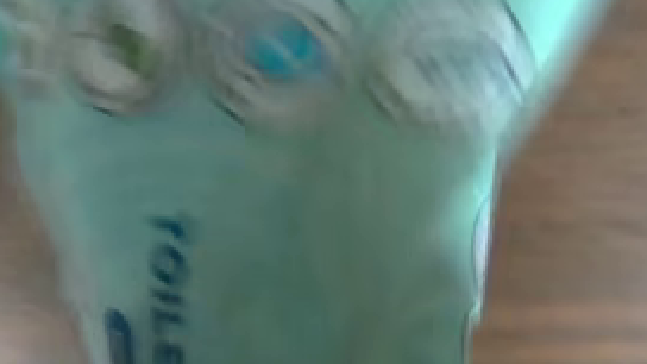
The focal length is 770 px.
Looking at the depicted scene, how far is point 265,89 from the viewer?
93 mm

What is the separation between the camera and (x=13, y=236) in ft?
0.426

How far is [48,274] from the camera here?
132 mm

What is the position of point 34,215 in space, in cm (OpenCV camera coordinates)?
(-4.8, 0.5, 12.7)

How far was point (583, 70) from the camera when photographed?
0.348ft

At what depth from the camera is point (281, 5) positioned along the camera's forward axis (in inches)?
3.61

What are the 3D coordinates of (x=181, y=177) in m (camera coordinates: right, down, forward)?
(-0.017, -0.001, 0.093)

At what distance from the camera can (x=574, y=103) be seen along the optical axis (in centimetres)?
10.8

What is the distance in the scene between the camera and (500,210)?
11.6cm

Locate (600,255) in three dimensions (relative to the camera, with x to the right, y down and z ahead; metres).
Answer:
(0.041, 0.011, 0.116)

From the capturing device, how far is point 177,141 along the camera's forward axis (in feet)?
0.304

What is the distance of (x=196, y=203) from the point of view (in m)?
0.093
